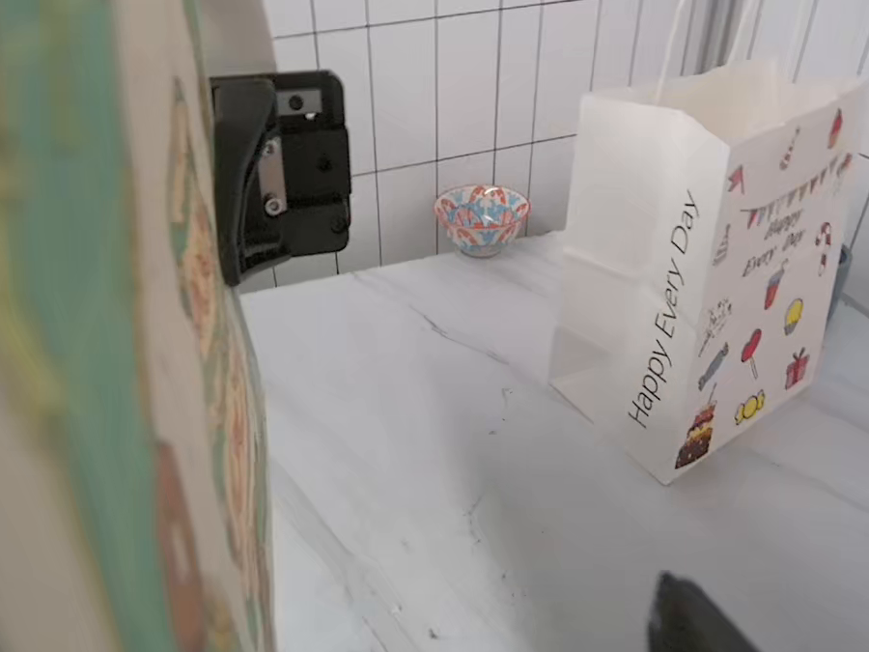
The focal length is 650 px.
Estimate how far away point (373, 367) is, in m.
0.649
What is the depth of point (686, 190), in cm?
43.8
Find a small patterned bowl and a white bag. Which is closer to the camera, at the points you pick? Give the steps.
Small patterned bowl: at (481, 214), depth ~ 80.1 cm
White bag: at (713, 166), depth ~ 41.0 cm
Comparison: 41.0 < 80.1
Answer: white bag
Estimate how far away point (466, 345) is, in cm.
67.0
